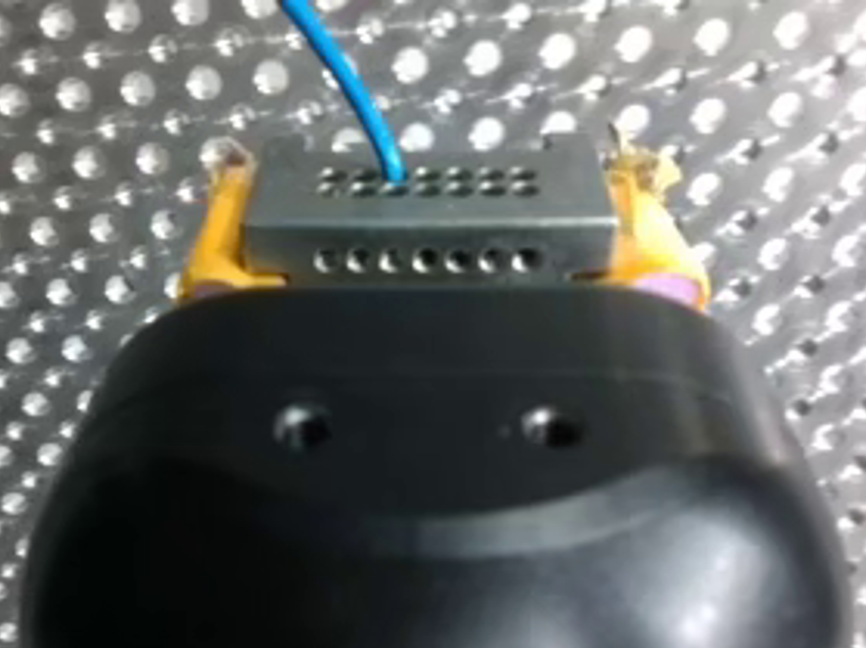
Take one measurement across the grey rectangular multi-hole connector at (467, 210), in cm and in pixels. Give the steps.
Physical span ≈ 4.8 cm
Endpoints: (249, 210), (613, 210)
Span in pixels = 613 - 249 = 364 px
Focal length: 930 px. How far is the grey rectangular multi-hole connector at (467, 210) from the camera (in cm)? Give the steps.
Distance = focal length · physical span / span in pixels = 930 · 4.8 / 364 = 12.3 cm
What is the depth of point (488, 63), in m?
0.258
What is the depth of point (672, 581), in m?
0.065
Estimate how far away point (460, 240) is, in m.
0.121
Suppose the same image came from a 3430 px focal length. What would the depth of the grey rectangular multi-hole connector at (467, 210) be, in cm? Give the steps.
Distance = focal length · physical span / span in pixels = 3430 · 4.8 / 364 = 45.2 cm
